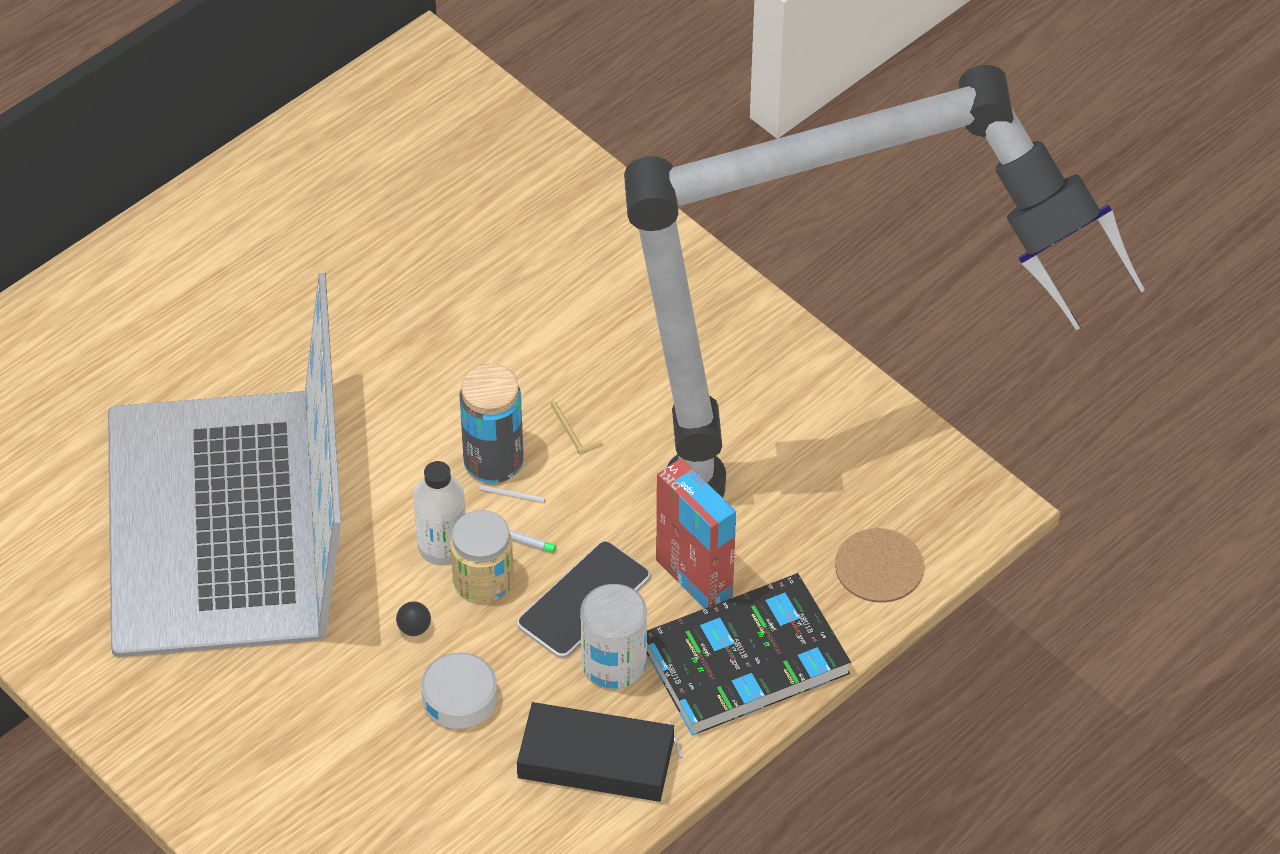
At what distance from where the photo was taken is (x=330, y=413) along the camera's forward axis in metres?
3.931

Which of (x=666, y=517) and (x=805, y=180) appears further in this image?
(x=805, y=180)

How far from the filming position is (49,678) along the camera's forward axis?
3.986 meters

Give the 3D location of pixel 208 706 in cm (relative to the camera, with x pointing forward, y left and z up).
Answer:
(396.4, 48.7, -31.5)

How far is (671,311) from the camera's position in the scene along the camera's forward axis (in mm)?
3852

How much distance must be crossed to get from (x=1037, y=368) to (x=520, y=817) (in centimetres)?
173.3

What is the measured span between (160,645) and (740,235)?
5.773ft

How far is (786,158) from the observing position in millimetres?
3764

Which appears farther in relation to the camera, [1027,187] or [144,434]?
[144,434]

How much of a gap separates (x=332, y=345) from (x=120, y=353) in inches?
10.14

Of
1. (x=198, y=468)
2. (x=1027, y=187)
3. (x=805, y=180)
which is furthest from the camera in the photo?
(x=805, y=180)

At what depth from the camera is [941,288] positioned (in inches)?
214.61

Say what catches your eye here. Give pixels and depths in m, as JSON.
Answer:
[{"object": "box", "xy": [695, 534], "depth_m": 3.955}, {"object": "phone", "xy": [569, 594], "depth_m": 4.048}]

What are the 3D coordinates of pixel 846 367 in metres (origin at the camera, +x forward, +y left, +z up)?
(4.263, -0.251, 0.072)

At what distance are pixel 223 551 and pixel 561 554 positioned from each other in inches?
15.45

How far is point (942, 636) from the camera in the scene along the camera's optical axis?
505.6 centimetres

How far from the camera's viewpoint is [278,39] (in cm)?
442.7

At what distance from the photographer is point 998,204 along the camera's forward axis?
5.556m
